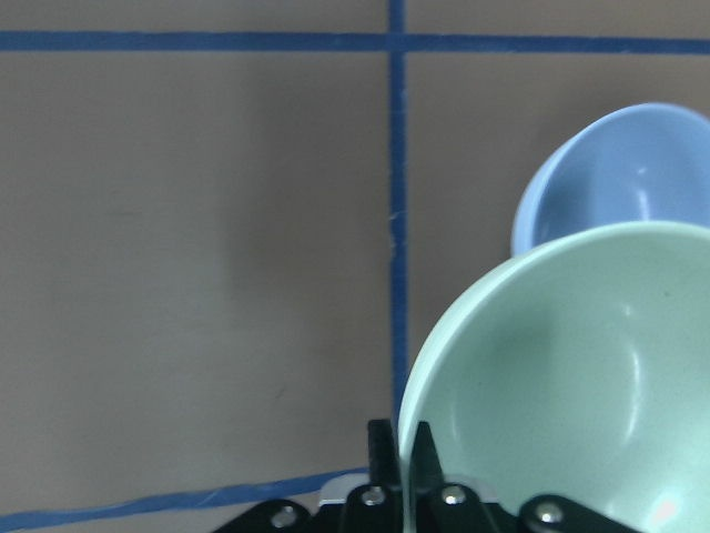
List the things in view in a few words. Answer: Two bowls, a gripper, blue lines, a flat surface
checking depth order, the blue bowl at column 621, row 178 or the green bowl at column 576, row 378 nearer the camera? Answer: The green bowl.
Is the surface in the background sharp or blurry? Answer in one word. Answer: Blurry
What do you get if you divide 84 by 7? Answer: Dividing 84 by 7 gives 12.
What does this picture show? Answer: A black gripper holds the rim of a pale green bowl next to a light blue one, above a brownish-grey surface marked with blue lines.
